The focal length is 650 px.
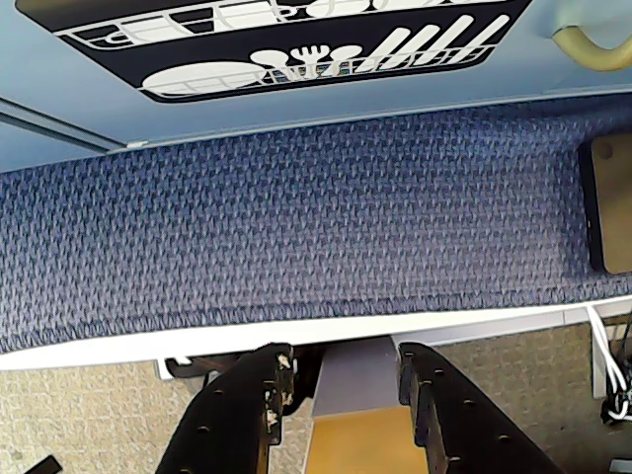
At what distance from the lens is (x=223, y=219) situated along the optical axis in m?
0.29

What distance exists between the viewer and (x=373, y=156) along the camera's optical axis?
0.946ft

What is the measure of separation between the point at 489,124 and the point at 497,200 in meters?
0.03

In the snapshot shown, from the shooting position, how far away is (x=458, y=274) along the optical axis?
295 millimetres

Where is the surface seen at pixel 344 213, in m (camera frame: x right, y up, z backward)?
(0.002, 0.009, -0.291)

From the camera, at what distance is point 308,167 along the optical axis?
289mm

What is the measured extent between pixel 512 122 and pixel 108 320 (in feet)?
0.68

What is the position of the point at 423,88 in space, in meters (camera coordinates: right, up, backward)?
(0.033, 0.057, -0.253)

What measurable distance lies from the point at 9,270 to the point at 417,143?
0.654 feet

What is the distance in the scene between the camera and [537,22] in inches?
7.58

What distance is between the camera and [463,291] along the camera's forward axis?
297 millimetres

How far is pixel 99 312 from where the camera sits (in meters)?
0.30

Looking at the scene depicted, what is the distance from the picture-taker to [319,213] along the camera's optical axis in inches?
11.45

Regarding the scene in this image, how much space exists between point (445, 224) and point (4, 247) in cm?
20.6

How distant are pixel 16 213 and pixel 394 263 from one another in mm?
177

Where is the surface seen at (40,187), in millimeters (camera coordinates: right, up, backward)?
(-138, 21, -291)

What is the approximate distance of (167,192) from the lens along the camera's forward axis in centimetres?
29.0

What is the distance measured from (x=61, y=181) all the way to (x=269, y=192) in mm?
96
